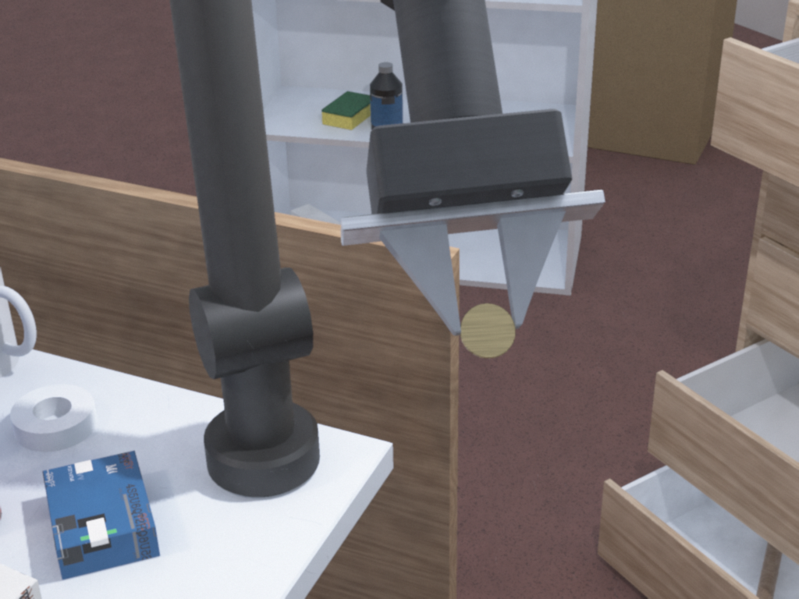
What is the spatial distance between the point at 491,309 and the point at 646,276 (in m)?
2.241

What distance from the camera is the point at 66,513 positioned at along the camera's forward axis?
91.1 centimetres

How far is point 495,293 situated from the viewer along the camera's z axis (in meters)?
2.654

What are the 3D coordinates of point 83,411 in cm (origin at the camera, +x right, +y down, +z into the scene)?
(-26.3, 9.3, 103.5)

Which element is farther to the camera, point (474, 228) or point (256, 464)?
point (256, 464)

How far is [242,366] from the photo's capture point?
91.1cm

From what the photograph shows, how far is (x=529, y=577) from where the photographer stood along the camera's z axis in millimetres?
1938

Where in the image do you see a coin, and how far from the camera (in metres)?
(488,331), 0.516 metres

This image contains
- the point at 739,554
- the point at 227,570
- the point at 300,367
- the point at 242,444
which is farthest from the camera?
the point at 739,554

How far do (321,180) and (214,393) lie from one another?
1.727m

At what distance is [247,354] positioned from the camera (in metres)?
0.903

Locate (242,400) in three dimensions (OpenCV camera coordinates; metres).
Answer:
(-0.119, 0.076, 0.939)

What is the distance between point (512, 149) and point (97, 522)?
526 mm

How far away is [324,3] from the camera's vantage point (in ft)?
8.829

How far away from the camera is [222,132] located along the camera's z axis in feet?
2.745

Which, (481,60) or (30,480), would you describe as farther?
(30,480)

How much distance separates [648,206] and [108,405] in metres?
2.109

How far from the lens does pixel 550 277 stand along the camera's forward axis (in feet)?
8.795
